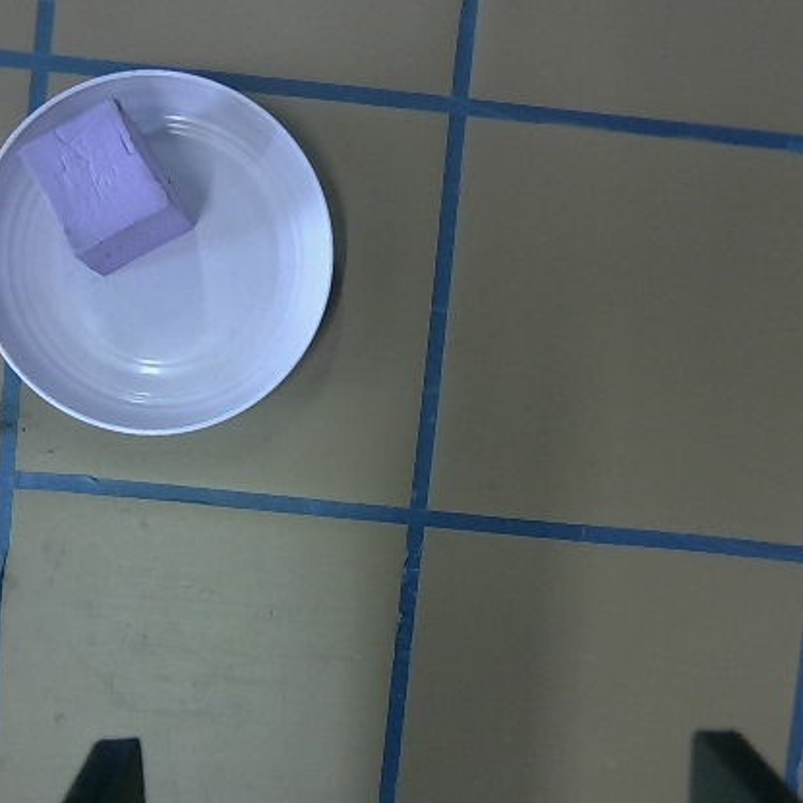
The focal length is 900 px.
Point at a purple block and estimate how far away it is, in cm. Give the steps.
Pixel: (113, 204)
Endpoints: (68, 120), (142, 254)
Span in the image = sqrt((142 - 68)^2 + (254 - 120)^2) = 153 px
True span: about 7.7 cm
Depth = focal length * true span / span in the image = 900 * 7.7 / 153 = 45.3 cm
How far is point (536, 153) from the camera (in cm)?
51.8
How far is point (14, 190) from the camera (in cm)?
49.8
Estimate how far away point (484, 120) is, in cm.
51.7
